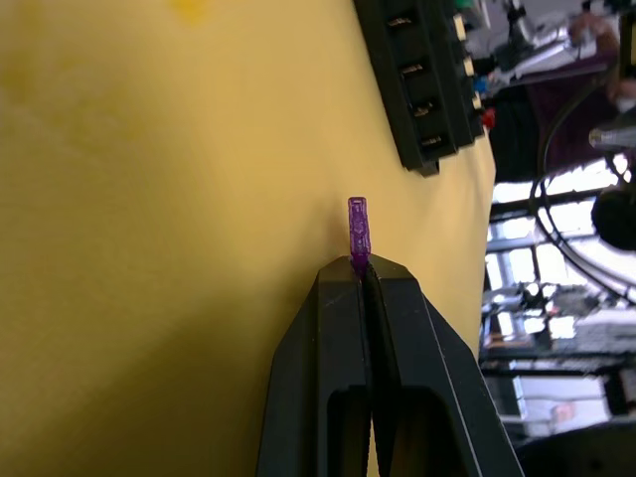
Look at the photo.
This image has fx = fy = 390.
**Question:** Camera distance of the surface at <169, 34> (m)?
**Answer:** 0.066 m

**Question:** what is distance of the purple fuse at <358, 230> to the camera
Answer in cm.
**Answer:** 9.8 cm

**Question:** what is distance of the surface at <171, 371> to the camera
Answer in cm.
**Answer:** 6.0 cm

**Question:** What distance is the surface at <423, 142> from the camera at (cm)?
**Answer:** 16.1 cm

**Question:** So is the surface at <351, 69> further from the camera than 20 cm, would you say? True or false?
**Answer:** false

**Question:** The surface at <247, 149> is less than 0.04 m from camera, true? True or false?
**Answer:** false

